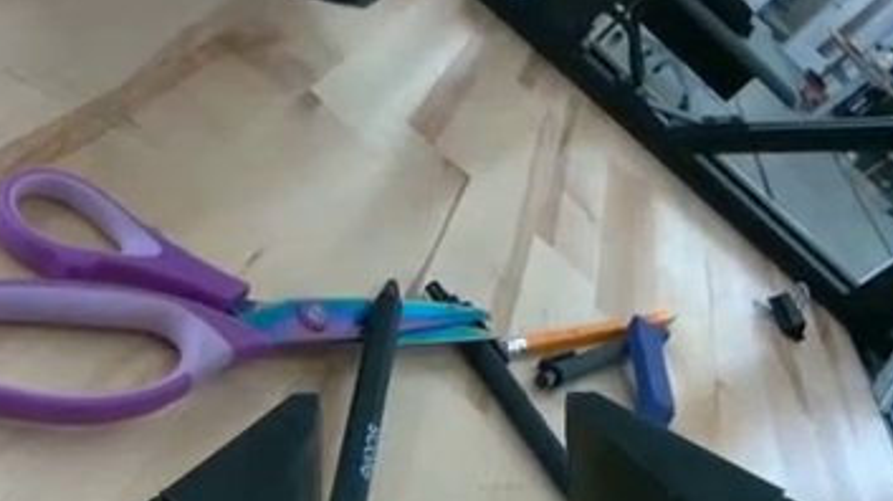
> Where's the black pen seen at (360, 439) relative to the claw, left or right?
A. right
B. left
B.
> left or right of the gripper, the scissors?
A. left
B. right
A.
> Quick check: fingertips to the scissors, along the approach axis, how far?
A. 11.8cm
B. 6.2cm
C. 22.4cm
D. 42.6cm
A.
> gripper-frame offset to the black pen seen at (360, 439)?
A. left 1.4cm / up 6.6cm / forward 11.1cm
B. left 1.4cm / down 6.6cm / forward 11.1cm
B.
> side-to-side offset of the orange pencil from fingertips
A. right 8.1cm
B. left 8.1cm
A.
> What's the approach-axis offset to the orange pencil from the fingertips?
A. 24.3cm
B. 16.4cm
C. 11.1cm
A.
